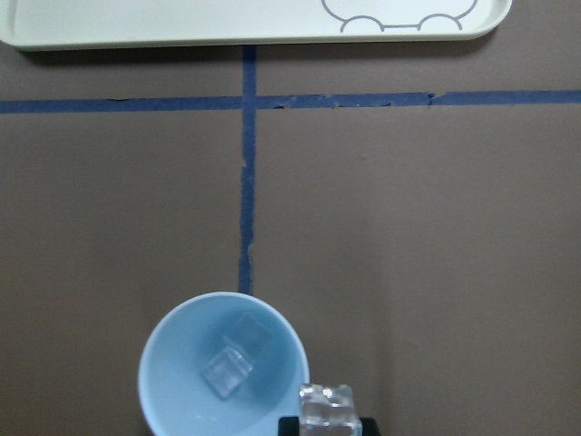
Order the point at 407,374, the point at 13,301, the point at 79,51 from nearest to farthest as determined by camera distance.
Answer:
the point at 407,374 → the point at 13,301 → the point at 79,51

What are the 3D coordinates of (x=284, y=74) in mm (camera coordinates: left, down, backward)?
(5, -102, -299)

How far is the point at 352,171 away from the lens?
0.285 m

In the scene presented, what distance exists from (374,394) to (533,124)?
20.8 centimetres

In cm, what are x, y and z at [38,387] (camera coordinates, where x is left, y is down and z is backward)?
(16.5, 11.1, -27.3)

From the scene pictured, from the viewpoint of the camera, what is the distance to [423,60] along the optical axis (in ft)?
0.969

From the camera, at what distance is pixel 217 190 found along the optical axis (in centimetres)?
28.8

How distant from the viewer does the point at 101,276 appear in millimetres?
283

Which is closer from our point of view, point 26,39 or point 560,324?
point 560,324

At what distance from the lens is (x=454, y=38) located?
292 mm

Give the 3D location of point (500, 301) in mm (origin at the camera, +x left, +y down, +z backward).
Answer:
(-133, 54, -267)

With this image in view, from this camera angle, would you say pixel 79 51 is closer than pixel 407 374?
No

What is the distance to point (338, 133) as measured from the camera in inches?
11.43

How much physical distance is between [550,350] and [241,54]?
0.933 ft

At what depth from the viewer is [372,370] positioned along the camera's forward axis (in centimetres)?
26.4

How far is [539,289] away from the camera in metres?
0.267

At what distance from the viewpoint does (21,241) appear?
11.39 inches

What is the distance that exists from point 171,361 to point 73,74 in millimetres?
224

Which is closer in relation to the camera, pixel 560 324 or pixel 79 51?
pixel 560 324

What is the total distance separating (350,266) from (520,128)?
5.87 inches

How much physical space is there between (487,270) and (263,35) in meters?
0.219

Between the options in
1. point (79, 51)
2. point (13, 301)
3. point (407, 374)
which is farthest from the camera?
point (79, 51)

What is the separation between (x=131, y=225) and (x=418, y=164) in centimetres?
20.0
